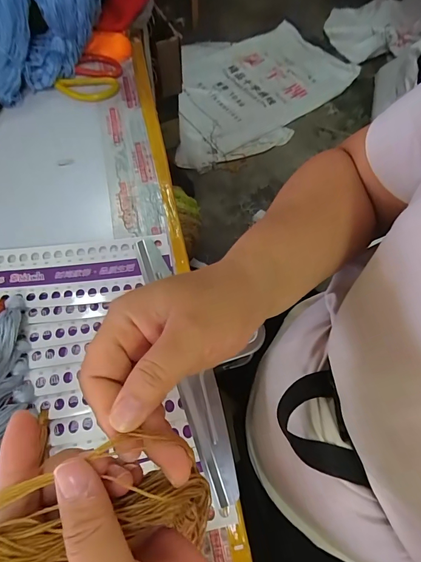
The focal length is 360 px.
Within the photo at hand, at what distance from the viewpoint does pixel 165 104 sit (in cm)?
114.4

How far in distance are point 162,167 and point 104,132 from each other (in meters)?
0.10

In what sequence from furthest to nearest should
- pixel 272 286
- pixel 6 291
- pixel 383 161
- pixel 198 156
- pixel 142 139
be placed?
1. pixel 198 156
2. pixel 142 139
3. pixel 6 291
4. pixel 383 161
5. pixel 272 286

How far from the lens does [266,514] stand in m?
0.45

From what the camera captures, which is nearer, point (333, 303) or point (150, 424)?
point (150, 424)

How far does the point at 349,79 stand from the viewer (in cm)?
158.0

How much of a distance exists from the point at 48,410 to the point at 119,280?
15.8 centimetres

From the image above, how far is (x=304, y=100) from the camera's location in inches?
60.91

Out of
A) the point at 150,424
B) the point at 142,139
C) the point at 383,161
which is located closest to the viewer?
the point at 150,424

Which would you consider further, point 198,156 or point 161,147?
point 198,156

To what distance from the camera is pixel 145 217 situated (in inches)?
18.06

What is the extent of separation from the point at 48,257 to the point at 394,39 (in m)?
1.85

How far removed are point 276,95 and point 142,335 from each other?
62.87 inches

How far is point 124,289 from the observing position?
413 mm

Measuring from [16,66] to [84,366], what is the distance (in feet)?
1.80

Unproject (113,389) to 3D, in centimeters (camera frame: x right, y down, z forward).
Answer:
(-4.9, 5.4, 17.3)

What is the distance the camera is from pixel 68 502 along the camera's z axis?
13.8 centimetres

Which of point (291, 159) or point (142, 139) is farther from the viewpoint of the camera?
point (291, 159)

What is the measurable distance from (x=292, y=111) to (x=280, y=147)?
8.21 inches

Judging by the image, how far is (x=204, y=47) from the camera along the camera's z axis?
5.294ft

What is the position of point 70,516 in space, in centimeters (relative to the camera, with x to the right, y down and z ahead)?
(-5.6, 9.4, 13.6)

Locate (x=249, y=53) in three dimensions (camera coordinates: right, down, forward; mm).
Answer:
(171, -1031, 1668)

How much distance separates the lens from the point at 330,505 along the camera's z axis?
11.73 inches
